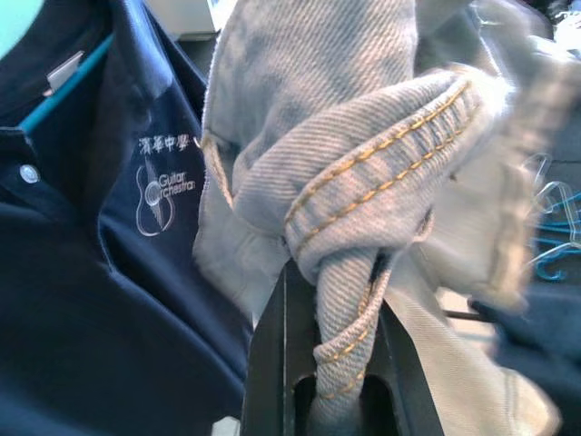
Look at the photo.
If I'm looking through this camera, how far away is the point at (295, 173) (millimeters)? No need to be exact.
67 millimeters.

Give a pixel on the denim, and its distance along the optical axis in millimeters. Not visible? Then just say missing.
(363, 118), 66 millimeters

So how far away from us is the point at (382, 257) in this picture (millimeters)? No need to be exact.
69 millimeters.

